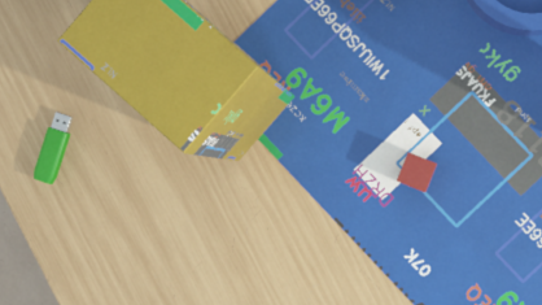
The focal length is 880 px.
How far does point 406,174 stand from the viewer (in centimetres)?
60.3

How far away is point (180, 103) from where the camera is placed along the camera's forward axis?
19.20 inches

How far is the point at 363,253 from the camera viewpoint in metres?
0.628

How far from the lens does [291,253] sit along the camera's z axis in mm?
636

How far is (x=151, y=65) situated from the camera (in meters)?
0.491

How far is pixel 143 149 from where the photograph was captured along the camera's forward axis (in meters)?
0.655
